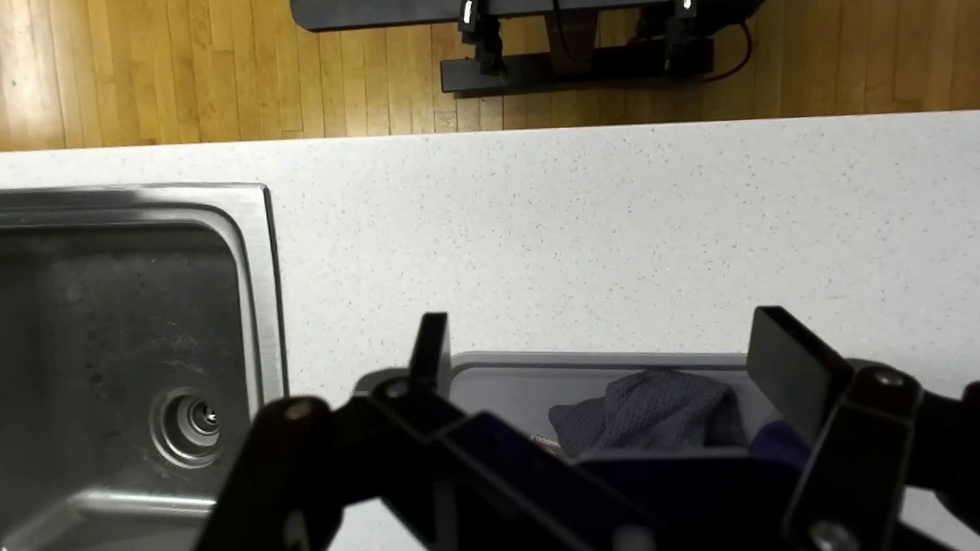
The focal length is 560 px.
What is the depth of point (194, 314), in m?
0.743
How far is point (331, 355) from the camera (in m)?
0.583
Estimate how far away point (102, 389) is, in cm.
77.8
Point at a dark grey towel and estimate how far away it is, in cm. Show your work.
Pixel: (664, 410)
Endpoints: (549, 417), (737, 405)
Apparent size = √((737 − 549)² + (417 − 405)²) = 188 px
Physical size ≈ 17.1 cm
Distance = focal length × physical size ÷ apparent size = 560 × 17.1 ÷ 188 = 50.9 cm
